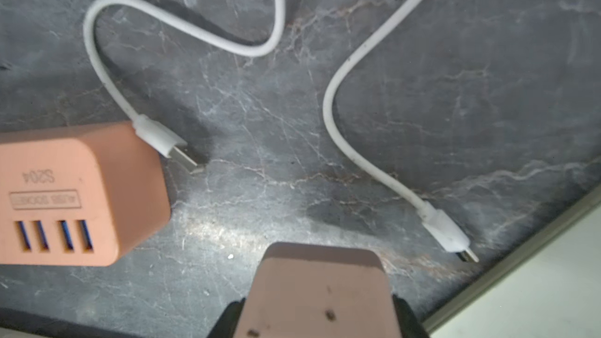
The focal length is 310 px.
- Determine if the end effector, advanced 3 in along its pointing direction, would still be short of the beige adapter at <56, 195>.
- no
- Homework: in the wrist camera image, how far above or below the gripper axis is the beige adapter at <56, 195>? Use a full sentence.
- According to the wrist camera, the beige adapter at <56, 195> sits relative to the claw's center line at 0.6 in up.
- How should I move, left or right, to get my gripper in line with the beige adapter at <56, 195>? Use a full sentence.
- With respect to the fingers, the beige adapter at <56, 195> is located on the left.
